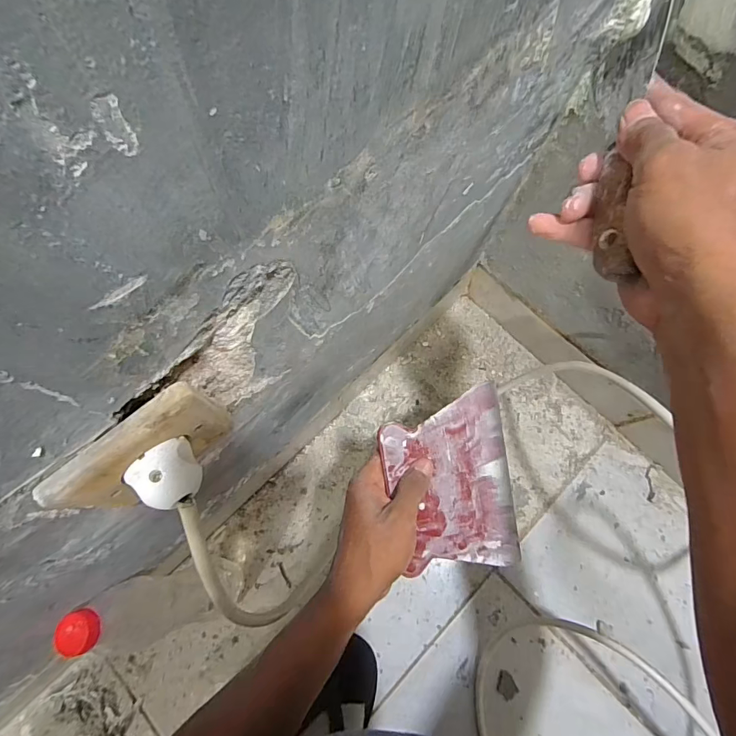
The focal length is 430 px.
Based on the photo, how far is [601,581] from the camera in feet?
1.750

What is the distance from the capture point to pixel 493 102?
0.241 m

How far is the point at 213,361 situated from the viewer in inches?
9.27

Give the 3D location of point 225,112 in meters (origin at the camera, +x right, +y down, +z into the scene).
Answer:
(-0.041, -0.073, 0.122)

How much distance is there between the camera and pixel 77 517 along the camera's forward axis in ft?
0.778

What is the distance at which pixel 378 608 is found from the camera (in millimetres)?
520

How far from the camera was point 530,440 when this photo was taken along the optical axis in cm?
59.0

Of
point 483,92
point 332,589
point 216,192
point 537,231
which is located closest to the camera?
point 216,192

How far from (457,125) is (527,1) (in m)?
0.056

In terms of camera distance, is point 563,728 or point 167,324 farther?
point 563,728

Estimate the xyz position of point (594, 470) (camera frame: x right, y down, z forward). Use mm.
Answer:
(306, 139, 577)

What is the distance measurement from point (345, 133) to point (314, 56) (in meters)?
0.038

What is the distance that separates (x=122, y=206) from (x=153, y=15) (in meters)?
0.047

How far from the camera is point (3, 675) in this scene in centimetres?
34.3

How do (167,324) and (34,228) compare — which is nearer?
(34,228)

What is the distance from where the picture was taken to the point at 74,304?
0.132m

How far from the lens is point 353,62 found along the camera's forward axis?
0.472 ft

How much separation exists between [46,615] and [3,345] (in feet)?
0.977

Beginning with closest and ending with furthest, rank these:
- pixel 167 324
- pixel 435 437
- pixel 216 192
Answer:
pixel 216 192 → pixel 167 324 → pixel 435 437

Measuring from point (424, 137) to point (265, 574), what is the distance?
0.514 m

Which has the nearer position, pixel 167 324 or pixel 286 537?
pixel 167 324

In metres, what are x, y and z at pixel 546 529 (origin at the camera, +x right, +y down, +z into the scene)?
(0.231, 0.209, 0.552)

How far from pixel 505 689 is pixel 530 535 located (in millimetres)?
173
